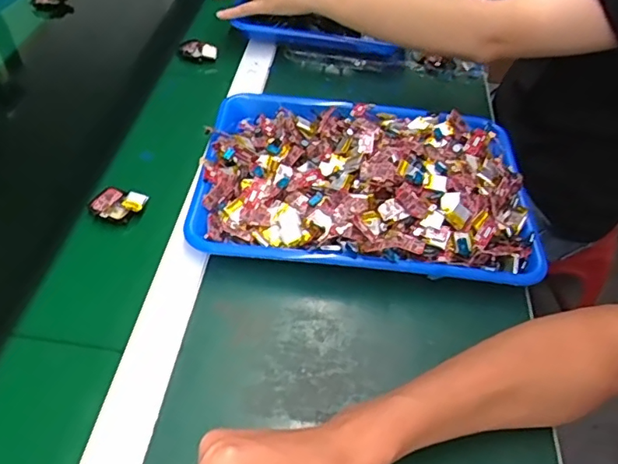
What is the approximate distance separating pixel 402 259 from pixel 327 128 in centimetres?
19.7

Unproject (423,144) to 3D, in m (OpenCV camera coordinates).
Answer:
(0.119, -0.091, 0.565)

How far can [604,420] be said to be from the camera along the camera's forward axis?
405 millimetres

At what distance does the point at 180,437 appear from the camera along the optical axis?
1.281 ft

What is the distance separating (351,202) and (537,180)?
0.461 m

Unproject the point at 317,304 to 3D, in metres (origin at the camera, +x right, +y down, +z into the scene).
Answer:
(0.007, 0.063, 0.476)

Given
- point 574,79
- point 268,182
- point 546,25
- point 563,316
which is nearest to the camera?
point 563,316

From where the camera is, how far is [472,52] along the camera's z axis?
2.134ft

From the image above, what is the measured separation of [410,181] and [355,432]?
0.242 metres

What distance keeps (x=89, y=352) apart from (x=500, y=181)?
1.309 feet

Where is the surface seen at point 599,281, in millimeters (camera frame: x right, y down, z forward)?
(542, 92, 1019)

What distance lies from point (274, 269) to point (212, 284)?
5.5 centimetres

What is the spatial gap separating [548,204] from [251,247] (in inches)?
21.84

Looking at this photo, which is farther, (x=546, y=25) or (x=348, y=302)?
(x=546, y=25)

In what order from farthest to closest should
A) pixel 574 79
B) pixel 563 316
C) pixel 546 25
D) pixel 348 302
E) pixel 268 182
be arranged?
pixel 574 79
pixel 546 25
pixel 268 182
pixel 348 302
pixel 563 316

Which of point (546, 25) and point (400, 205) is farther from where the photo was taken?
point (546, 25)

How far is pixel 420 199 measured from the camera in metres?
0.489

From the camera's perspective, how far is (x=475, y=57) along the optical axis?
662 millimetres

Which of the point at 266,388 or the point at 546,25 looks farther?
the point at 546,25

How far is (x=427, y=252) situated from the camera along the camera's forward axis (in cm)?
48.4

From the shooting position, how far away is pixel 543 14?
59.1 cm

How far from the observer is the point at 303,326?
463mm

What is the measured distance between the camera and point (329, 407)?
0.417m
